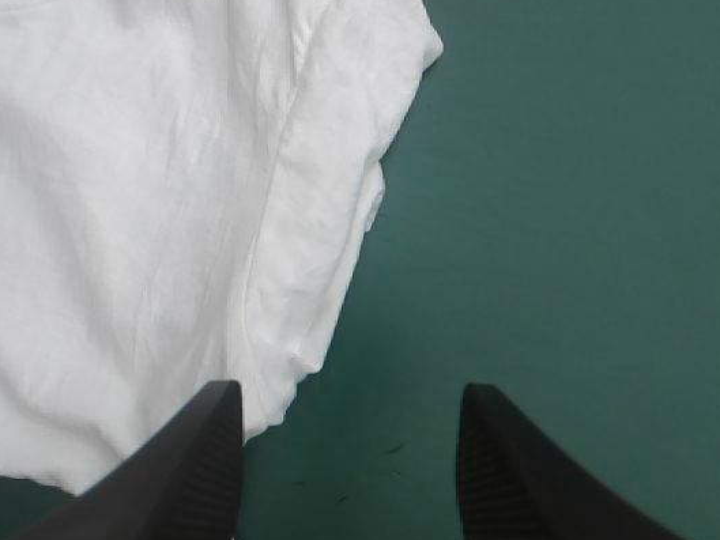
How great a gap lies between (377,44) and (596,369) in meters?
0.17

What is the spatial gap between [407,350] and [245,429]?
0.273 feet

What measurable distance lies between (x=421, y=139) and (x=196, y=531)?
241 mm

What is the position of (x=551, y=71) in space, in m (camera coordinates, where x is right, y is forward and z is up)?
(0.088, 0.312, 0.092)

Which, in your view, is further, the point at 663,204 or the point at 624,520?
the point at 663,204

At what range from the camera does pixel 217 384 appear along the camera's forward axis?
11.6 cm

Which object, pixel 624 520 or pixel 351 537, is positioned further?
pixel 351 537

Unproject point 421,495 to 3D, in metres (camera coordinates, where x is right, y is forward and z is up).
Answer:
(0.027, 0.302, -0.100)

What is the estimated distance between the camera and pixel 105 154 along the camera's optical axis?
0.29 m

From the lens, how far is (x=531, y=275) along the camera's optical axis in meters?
0.31

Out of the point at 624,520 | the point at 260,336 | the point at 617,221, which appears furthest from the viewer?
the point at 617,221

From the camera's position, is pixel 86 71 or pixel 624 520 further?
pixel 86 71

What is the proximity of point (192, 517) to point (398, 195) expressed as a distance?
9.03 inches

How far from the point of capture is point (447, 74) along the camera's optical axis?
0.31 metres

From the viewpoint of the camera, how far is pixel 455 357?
0.30m

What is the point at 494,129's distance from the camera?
1.013 ft

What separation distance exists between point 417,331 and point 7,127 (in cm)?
20.1

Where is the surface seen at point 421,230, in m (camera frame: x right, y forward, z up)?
(0.028, 0.305, 0.018)

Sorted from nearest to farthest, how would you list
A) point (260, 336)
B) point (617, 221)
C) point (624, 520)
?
point (624, 520) < point (260, 336) < point (617, 221)

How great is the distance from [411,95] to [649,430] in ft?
0.60

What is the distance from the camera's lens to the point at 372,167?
0.954ft

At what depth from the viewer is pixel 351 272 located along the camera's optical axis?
292 mm

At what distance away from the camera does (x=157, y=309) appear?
0.29 meters
